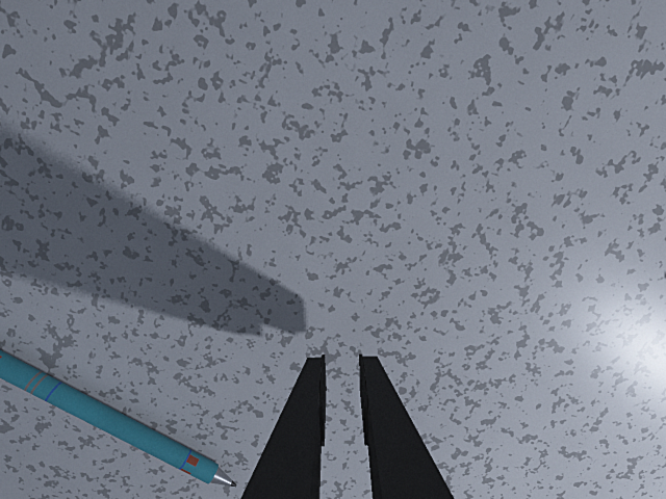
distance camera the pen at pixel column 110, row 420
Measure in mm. Roughly 166 millimetres.
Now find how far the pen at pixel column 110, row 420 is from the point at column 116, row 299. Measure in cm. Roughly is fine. Roughly 5 centimetres.
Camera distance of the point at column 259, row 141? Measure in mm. I'd estimate 138 millimetres.
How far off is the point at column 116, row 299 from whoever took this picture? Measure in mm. About 156 millimetres from the camera.
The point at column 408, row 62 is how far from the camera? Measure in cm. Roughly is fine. The camera is 13 centimetres from the point at column 408, row 62.
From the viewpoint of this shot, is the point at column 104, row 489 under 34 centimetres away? yes
